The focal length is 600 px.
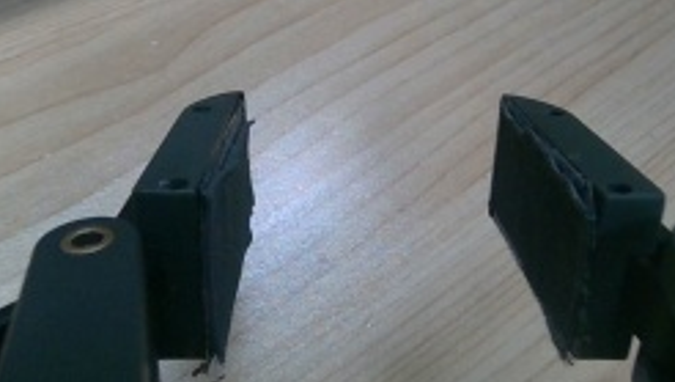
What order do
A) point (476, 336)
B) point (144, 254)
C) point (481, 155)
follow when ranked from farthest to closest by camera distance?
point (481, 155) > point (476, 336) > point (144, 254)

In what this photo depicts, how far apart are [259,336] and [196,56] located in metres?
0.073

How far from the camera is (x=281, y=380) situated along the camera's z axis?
12.4 centimetres

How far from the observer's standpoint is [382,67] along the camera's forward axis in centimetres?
16.4

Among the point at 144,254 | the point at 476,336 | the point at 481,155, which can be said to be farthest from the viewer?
the point at 481,155

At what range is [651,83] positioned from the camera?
18.1 centimetres

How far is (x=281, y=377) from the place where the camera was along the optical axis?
0.125 m

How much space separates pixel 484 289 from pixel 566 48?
0.281 feet

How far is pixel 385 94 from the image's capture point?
0.160 metres

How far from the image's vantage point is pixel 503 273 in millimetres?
144

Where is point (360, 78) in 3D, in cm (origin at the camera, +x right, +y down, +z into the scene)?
(0.6, -3.1, 16.0)

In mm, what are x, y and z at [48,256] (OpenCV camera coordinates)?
(-35, 8, 72)

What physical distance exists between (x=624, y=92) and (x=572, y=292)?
4.62 inches

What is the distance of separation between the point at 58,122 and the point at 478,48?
11.6cm

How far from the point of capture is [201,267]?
79 mm

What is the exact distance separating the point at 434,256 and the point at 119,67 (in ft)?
0.298

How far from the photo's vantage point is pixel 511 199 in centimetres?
10.3

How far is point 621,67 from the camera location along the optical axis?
0.182 meters

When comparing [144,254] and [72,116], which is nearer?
[144,254]

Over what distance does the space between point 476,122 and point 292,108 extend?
0.165 ft

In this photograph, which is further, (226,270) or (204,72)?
(204,72)

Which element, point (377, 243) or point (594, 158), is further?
point (377, 243)

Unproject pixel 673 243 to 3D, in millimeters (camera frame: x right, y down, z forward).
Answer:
(41, 6, 72)
